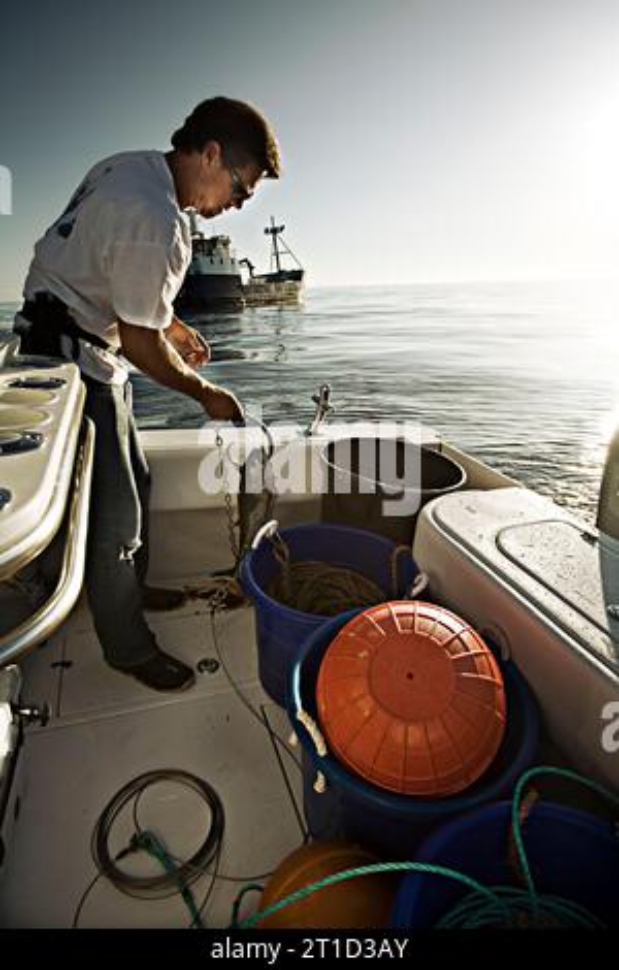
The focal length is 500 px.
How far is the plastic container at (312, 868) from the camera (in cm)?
94.9
